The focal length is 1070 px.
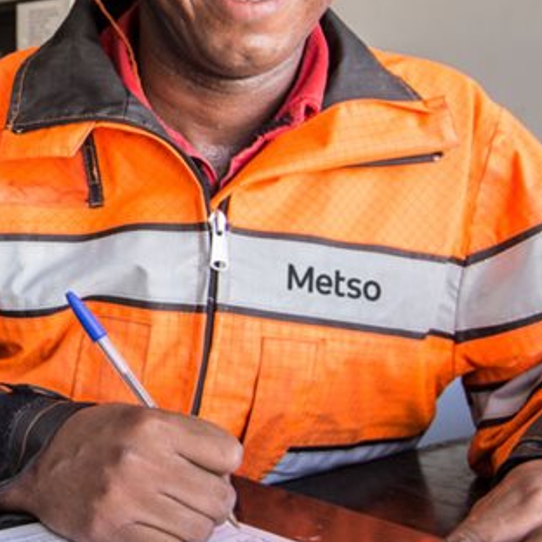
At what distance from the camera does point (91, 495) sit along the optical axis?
84cm

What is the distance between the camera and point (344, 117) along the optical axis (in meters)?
1.21

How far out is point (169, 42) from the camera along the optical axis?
4.23ft

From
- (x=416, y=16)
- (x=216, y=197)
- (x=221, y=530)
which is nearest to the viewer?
(x=221, y=530)

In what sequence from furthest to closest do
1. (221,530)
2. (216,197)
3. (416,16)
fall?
(416,16) → (216,197) → (221,530)

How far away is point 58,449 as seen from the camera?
90 centimetres

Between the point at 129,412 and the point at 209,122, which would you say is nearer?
the point at 129,412

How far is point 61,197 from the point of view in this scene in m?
1.24

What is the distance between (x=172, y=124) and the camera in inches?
53.3

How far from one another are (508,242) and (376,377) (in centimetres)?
21

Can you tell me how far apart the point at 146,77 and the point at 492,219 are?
46 centimetres

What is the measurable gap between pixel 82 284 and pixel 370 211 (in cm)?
34

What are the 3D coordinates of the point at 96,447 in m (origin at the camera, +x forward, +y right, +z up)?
(0.88, -0.14, -0.14)

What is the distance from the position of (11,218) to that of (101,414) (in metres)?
0.39

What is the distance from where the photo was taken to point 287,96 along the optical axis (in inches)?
52.8

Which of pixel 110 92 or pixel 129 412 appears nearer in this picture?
pixel 129 412

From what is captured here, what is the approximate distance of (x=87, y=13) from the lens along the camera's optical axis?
4.40 ft

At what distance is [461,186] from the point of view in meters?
1.26

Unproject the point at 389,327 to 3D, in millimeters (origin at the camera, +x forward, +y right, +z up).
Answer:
(1262, 134, -63)

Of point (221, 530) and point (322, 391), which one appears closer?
point (221, 530)

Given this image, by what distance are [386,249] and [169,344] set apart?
27 cm

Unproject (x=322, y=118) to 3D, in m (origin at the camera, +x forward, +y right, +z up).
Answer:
(1.20, 0.06, 0.17)

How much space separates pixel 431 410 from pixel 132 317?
39 centimetres
